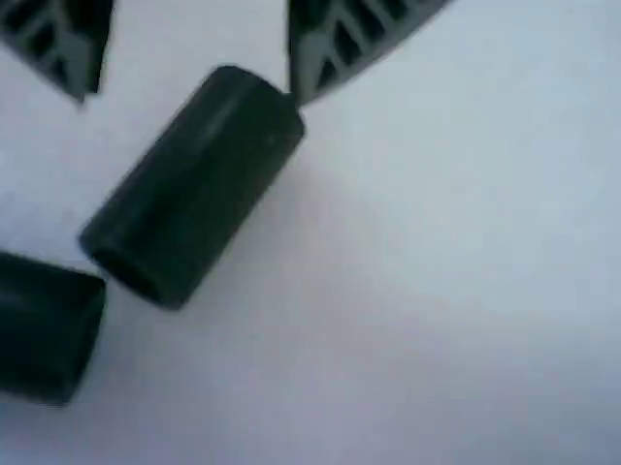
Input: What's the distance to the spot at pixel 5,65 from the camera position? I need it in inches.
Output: about 6.6 in
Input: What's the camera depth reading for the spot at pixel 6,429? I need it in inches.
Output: about 8.7 in
